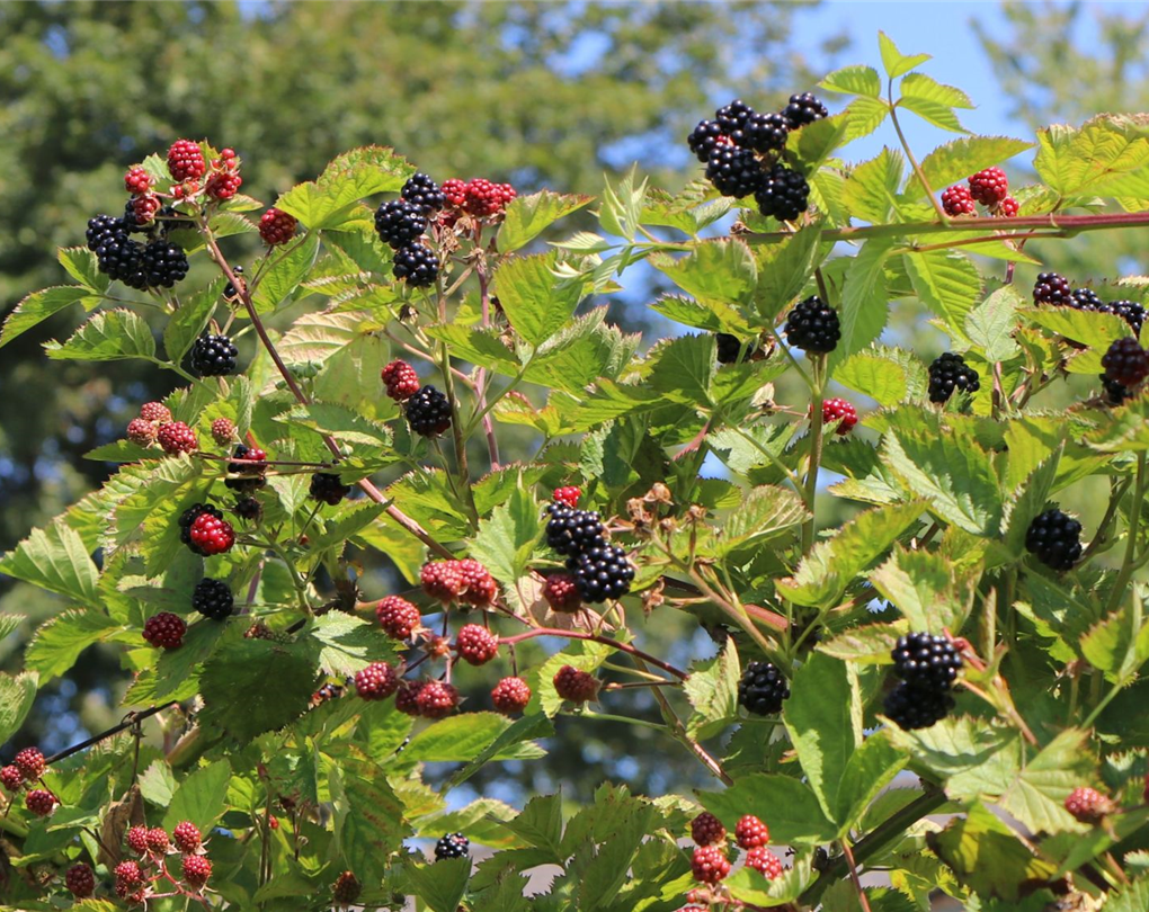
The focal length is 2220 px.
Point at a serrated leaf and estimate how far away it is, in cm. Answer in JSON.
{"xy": [107, 339], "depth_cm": 97.1}
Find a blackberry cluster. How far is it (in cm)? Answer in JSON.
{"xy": [756, 154], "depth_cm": 80.6}
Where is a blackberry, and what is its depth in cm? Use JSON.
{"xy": [926, 661], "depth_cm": 69.9}
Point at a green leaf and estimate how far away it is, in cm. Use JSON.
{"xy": [821, 727], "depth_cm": 75.6}
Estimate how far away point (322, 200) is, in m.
0.92
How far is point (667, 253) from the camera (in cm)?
81.9
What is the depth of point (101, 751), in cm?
103.5
